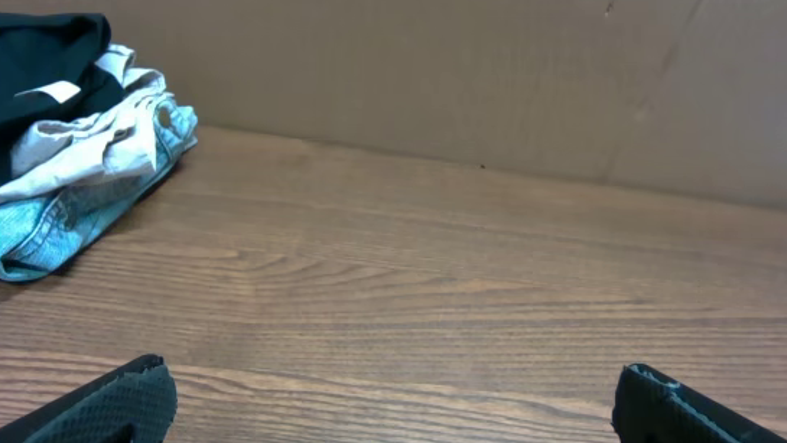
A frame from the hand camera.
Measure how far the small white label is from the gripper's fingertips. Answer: 38.0 centimeters.
